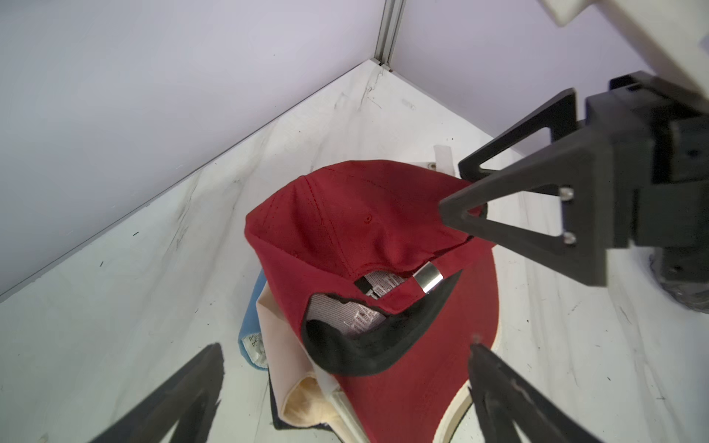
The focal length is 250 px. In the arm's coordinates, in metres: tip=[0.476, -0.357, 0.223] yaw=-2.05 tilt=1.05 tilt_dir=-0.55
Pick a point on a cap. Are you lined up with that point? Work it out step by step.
Cap: pixel (385, 308)
Spot straight below the gripper: (337, 370)
Offset right in the image ~ 0.038 m
Offset up in the image ~ 0.040 m
Image right, in the arm's axes = (cos(yaw), sin(yaw)) = (cos(-2.05), sin(-2.05)) = (-0.461, -0.887)
Image up, in the arm's axes = (-sin(yaw), cos(yaw)) = (0.887, -0.461)
Move = offset right * image right + offset up * image up = 0.038 * (-0.461, -0.887) + 0.040 * (0.887, -0.461) = (0.018, -0.052) m
New position = tip + move = (0.476, -0.357) + (0.018, -0.052) = (0.494, -0.409) m
Length of the move = sqrt(0.018**2 + (-0.052)**2) = 0.055 m
Lined up (within 0.02 m)? 0.055 >= 0.02, so no
